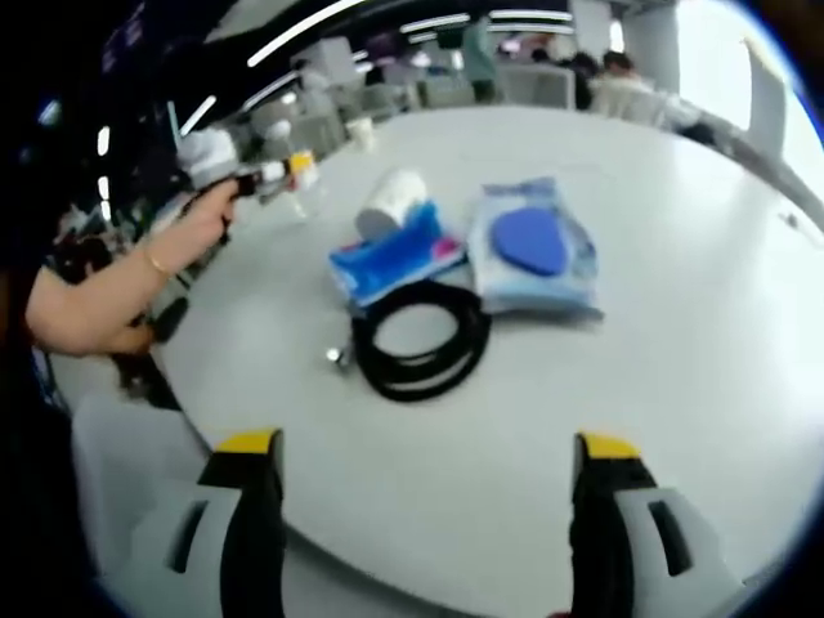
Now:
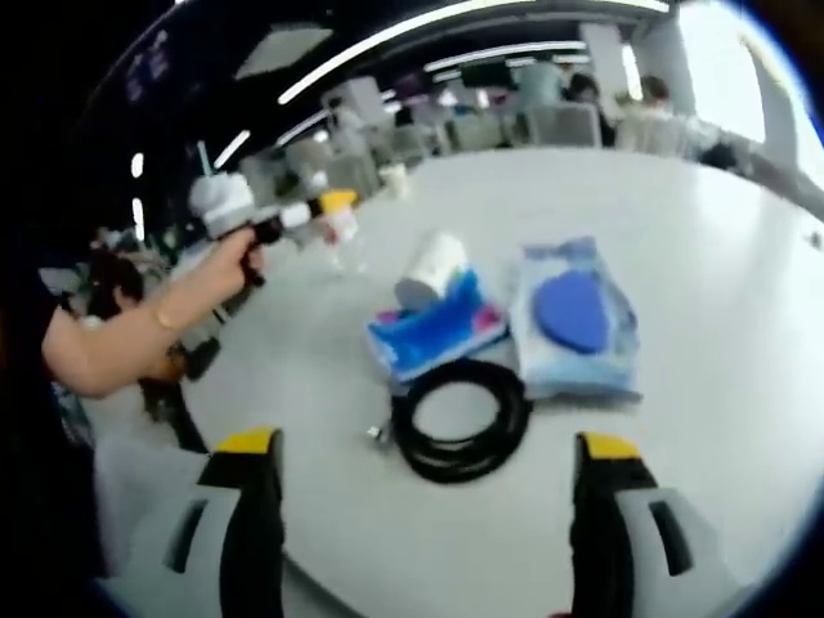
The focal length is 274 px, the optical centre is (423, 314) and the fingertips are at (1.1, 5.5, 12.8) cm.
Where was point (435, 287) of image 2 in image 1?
[394, 216]
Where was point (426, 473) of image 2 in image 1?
[387, 391]
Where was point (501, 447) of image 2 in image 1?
[462, 359]
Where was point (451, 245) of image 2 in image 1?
[411, 180]
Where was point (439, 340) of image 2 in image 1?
[398, 266]
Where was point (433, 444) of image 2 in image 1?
[393, 362]
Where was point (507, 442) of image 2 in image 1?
[468, 354]
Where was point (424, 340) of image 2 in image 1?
[383, 267]
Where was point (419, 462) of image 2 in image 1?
[379, 381]
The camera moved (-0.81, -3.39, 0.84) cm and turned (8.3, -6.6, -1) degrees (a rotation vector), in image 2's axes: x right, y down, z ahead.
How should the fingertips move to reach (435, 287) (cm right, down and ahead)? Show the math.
Same point in image 1: (394, 216)
Lens distortion: too large to triangulate
Depth by eye: about 26.2 cm
Right of the camera = (x - centre x) * depth / focal length = (435 - 423) * 26.2 / 274 = 1.1 cm
Down from the camera = (y - centre y) * depth / focal length = (287 - 314) * 26.2 / 274 = -2.6 cm
Offset = (right, down, depth) - fingertips = (1.1, -2.6, 26.2) - (1.1, 5.5, 12.8) = (0.0, -8.1, 13.4) cm
Would closing now pinch that exact spot? no
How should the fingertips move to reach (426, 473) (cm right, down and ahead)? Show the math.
Same point in image 1: (387, 391)
Lens distortion: too large to triangulate
Depth by eye: about 17.9 cm
Right of the camera: about 0.3 cm
Down from the camera: about 11.8 cm
Offset = (right, down, depth) - fingertips = (0.3, 11.8, 17.9) - (1.1, 5.5, 12.8) = (-0.8, 6.3, 5.1) cm
Would closing now pinch that exact spot? no
